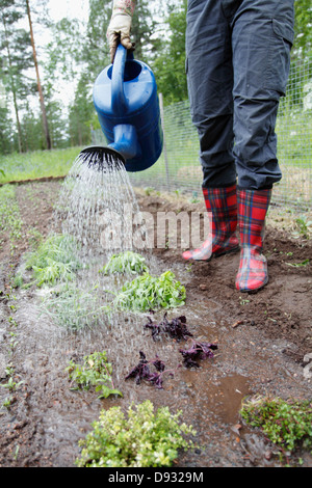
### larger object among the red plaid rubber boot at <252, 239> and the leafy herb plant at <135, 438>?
Comparing the red plaid rubber boot at <252, 239> with the leafy herb plant at <135, 438> by longest dimension, the larger is the red plaid rubber boot.

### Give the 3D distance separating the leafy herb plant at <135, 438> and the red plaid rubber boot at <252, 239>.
The actual distance between the leafy herb plant at <135, 438> and the red plaid rubber boot at <252, 239> is close to 0.79 meters.

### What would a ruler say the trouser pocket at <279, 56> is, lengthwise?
Along its longest axis, the trouser pocket at <279, 56> measures 0.20 meters.

